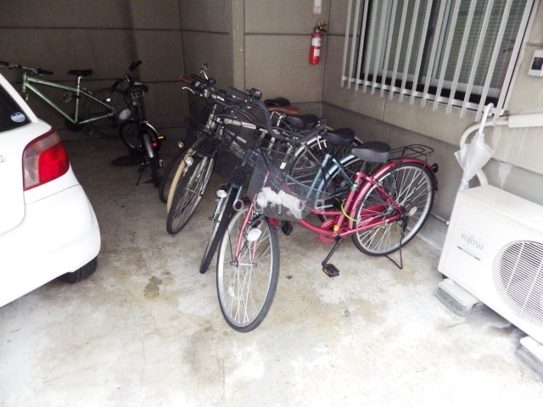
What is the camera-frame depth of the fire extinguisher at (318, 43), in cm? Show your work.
Edges: (321, 21), (311, 64)
Real size across the line of sight ≈ 42.4 cm
Size in pixels = √((321 - 311)² + (64 - 21)²) = 44 px
Focal length ≈ 350 px
Distance = focal length · real size / size in pixels = 350 · 42.4 / 44 = 337.3 cm
